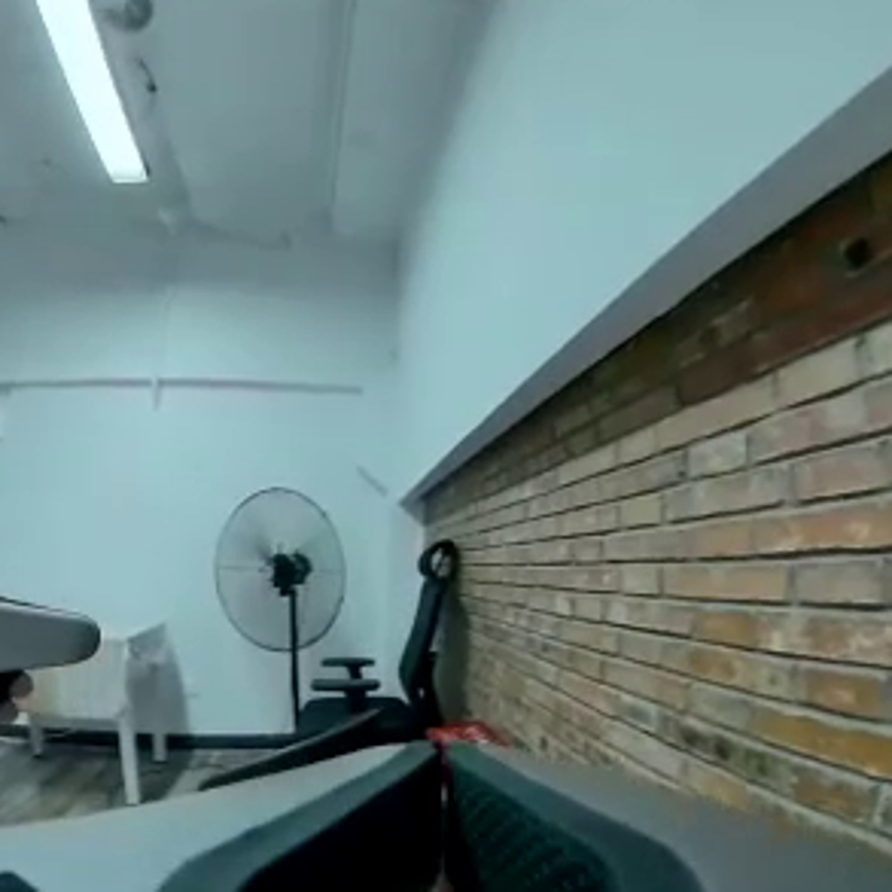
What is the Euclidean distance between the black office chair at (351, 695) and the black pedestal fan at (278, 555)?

Approximately 0.838 m

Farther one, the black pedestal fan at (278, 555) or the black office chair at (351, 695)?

The black pedestal fan

